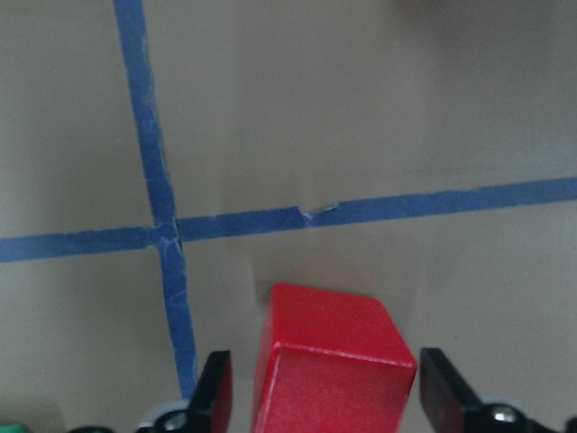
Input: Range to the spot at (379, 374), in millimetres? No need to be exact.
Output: 137
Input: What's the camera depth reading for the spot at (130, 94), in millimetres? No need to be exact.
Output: 157
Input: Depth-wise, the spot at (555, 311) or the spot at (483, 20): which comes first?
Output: spot at (483, 20)
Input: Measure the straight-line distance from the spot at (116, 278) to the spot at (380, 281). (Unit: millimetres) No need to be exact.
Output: 111
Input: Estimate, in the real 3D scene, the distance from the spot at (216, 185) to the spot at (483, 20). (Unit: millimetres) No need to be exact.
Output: 119
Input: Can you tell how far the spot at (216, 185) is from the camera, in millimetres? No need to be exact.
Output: 167
